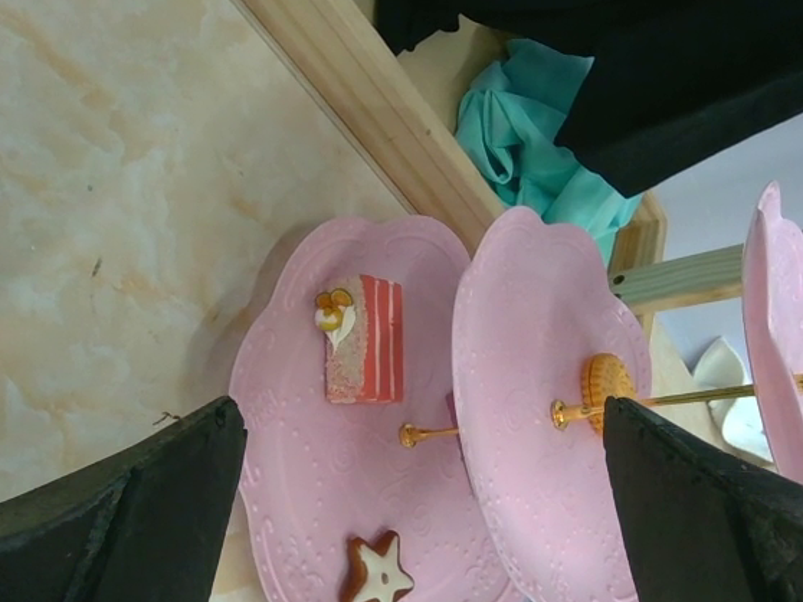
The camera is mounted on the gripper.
**Suppose the star stays put and the orange round is blown away from it. Would the orange round drift to the right in the photo?**
yes

**If the star tows the orange round behind it, which way is the pair heading in the image, right or left?**
left

